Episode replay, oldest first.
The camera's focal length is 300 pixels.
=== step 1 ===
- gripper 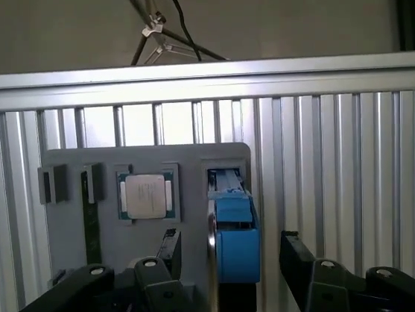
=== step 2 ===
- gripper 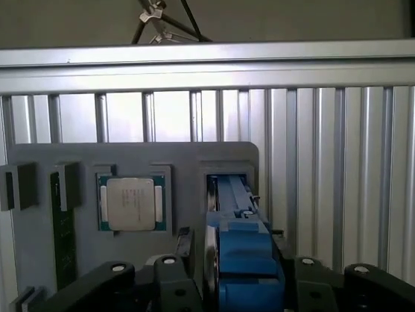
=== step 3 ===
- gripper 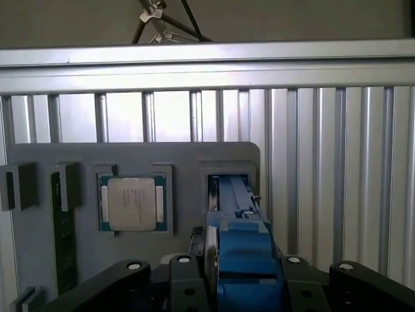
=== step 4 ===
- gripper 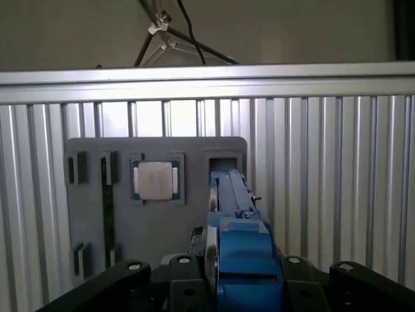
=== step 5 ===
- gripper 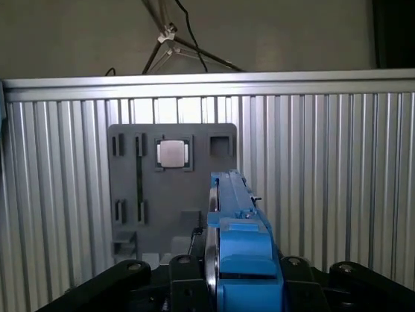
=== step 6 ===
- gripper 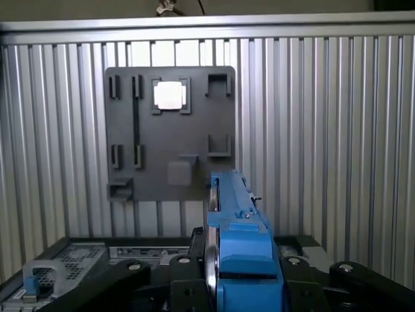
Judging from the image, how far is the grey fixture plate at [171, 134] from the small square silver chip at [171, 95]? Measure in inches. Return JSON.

{"result_in": 2.4}

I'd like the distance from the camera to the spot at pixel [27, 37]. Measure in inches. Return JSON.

{"result_in": 18.2}

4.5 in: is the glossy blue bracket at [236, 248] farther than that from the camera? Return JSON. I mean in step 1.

{"result": true}

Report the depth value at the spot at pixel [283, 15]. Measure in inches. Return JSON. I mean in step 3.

{"result_in": 38.9}

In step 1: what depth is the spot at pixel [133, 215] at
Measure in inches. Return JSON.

{"result_in": 11.0}

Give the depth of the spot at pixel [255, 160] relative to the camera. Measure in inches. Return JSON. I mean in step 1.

{"result_in": 11.7}

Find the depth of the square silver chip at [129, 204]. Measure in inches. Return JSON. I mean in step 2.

{"result_in": 9.0}

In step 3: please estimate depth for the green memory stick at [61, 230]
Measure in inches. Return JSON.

{"result_in": 8.8}

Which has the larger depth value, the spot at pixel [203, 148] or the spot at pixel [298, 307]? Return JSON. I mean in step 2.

{"result": "spot at pixel [203, 148]"}

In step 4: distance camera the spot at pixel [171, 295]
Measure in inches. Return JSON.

{"result_in": 3.5}

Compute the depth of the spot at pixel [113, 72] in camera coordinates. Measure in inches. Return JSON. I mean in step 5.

{"result_in": 49.1}

